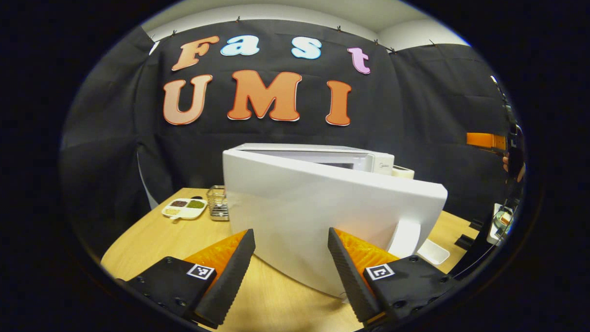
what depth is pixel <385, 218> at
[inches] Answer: Approx. 4.6 inches.
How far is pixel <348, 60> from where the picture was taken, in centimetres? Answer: Approx. 76.7 centimetres.
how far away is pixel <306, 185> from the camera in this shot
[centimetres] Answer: Approx. 16.8 centimetres.
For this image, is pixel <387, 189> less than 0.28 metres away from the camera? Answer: Yes.
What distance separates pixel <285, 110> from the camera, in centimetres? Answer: Approx. 74.0 centimetres.
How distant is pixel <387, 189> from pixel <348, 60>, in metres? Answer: Approx. 1.081 metres.
